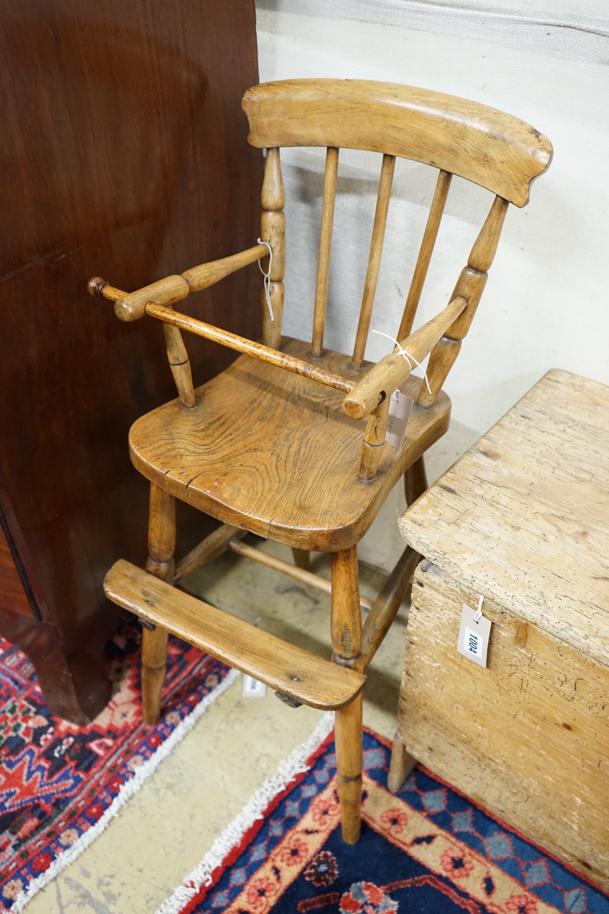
est. length of the auction tag @ [474, 635]:
7.0 cm
the auction tag @ [474, 635] width across:
3.5 cm
